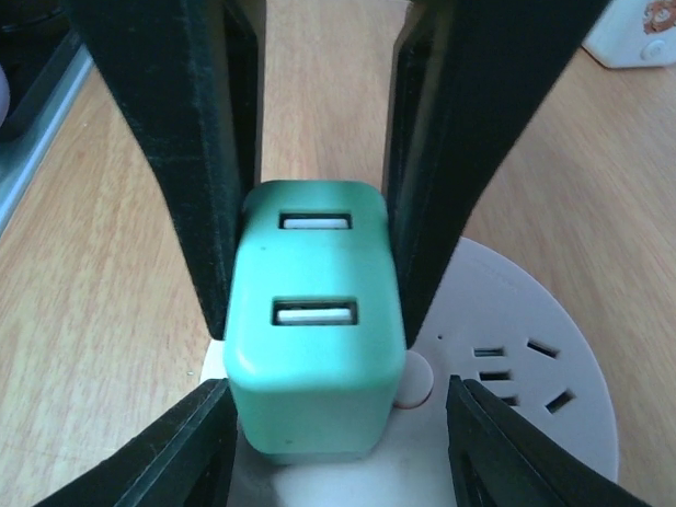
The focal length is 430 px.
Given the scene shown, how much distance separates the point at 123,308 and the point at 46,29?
0.19m

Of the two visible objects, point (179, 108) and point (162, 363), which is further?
point (162, 363)

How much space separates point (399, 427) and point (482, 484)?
2.5 centimetres

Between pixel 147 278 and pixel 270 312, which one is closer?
pixel 270 312

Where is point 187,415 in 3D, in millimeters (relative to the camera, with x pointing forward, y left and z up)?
(74, 26, -28)

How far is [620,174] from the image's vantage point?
0.21 metres

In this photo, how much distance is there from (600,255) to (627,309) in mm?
26

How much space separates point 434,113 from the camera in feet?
0.19

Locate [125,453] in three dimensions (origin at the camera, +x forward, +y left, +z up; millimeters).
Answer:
(62, 31, -29)

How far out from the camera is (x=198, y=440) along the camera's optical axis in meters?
0.07

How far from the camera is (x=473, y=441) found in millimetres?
78

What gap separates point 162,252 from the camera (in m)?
0.16

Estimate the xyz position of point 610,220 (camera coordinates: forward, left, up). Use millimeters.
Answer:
(188, -120, 14)

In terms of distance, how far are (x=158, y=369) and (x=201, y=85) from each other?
4.20 inches

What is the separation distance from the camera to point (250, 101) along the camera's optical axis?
0.296ft

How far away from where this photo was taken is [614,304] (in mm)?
160

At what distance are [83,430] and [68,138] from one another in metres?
0.14

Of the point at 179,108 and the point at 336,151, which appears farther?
the point at 336,151

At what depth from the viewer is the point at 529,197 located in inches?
7.63

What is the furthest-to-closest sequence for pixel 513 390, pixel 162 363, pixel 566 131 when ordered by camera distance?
pixel 566 131 → pixel 162 363 → pixel 513 390

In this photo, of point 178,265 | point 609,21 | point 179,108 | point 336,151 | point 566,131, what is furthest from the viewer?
point 609,21

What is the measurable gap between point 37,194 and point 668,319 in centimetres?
25.3

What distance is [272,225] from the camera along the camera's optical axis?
72 mm
